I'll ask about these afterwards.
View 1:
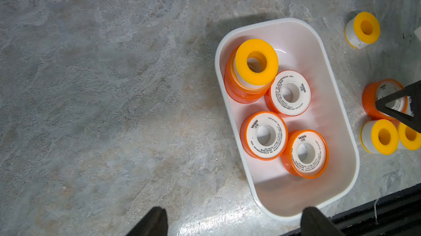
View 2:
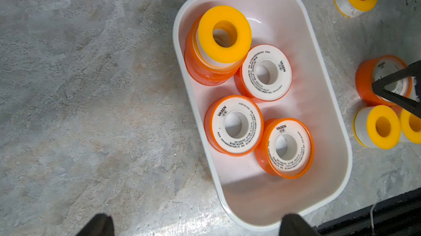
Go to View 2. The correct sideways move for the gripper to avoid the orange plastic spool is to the left.
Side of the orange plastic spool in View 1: right.
